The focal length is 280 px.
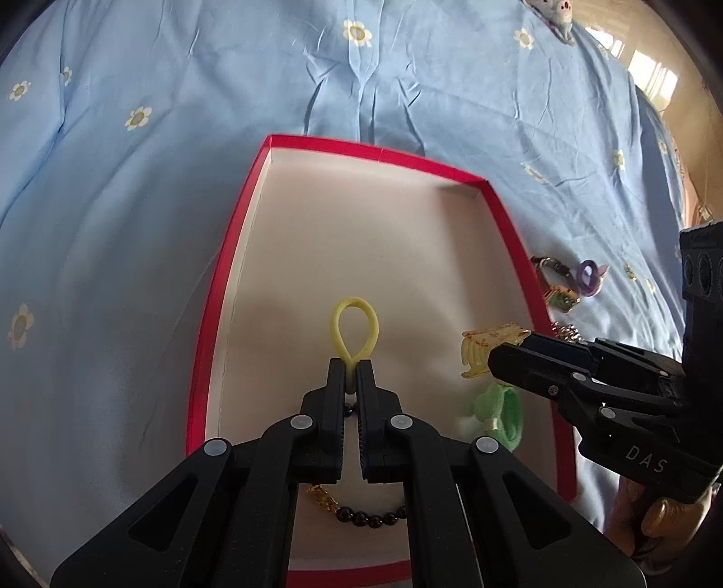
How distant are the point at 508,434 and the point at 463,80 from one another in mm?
459

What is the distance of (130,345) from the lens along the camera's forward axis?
0.124 m

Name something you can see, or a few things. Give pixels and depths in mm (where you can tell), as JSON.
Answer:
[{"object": "dark bead bracelet", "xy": [362, 518]}, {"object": "gold watch", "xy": [558, 287], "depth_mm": 198}, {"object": "green hair tie", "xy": [502, 414]}, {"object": "yellow hair tie", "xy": [355, 328]}, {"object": "purple hair clip", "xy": [590, 278]}, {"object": "red-rimmed tray", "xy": [377, 153], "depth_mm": 217}]

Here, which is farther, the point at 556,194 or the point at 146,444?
the point at 556,194

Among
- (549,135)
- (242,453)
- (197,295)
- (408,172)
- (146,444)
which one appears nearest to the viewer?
(242,453)

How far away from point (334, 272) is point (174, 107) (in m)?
0.346

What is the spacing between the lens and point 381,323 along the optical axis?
163 millimetres

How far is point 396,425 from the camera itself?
7.5 centimetres

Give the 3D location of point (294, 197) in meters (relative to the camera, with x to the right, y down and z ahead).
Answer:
(-0.040, -0.075, 0.199)

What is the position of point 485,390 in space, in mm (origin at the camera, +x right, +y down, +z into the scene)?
(85, 58, 151)

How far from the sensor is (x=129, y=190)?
0.194 meters

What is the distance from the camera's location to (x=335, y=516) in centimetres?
10.2

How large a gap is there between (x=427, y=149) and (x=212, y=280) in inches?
10.68

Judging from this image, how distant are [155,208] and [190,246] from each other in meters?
0.070

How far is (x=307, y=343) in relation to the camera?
14.7 centimetres

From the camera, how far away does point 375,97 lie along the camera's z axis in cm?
30.7

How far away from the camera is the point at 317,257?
0.176 m

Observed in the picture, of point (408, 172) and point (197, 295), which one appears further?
point (408, 172)
